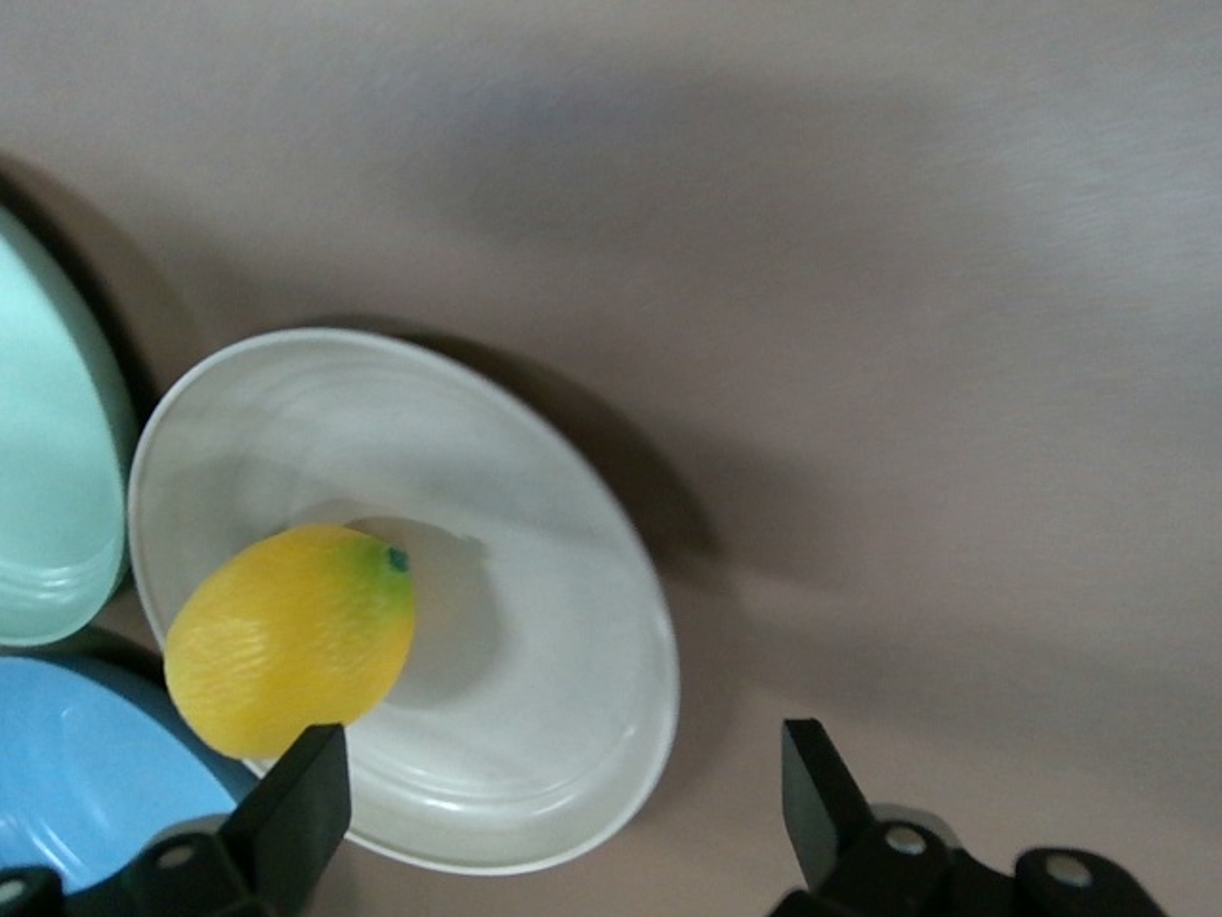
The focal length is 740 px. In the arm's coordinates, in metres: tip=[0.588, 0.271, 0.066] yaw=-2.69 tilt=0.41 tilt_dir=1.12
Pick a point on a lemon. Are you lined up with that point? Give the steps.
Lemon: at (291, 639)
Going straight down, the gripper lands at: (639, 601)
Gap right in the picture ≈ -0.094 m
Gap up in the picture ≈ -0.008 m
Picture right, in the arm's axes = (cos(yaw), sin(yaw)) = (cos(-2.69), sin(-2.69)) = (-0.900, -0.436)
Picture up, in the arm's axes = (-sin(yaw), cos(yaw)) = (0.436, -0.900)
Move = gap right × picture right + gap up × picture up = -0.094 × (-0.900, -0.436) + (-0.008) × (0.436, -0.900) = (0.081, 0.048) m
New position = tip + move = (0.588, 0.271) + (0.081, 0.048) = (0.669, 0.319) m
Length of the move = √(0.081² + 0.048²) = 0.094 m
Lined up (within 0.02 m)? 0.094 ≥ 0.02, so no
